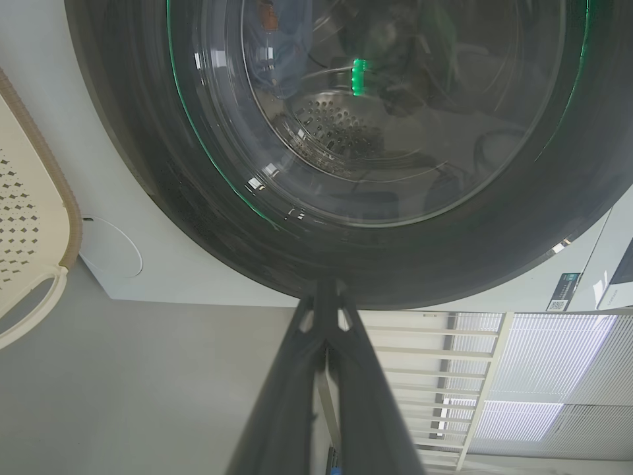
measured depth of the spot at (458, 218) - 29.8 cm
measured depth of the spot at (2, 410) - 37.3 cm
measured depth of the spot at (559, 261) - 33.4 cm
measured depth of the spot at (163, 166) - 29.4 cm
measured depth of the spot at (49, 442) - 42.8 cm
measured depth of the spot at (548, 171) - 25.4 cm
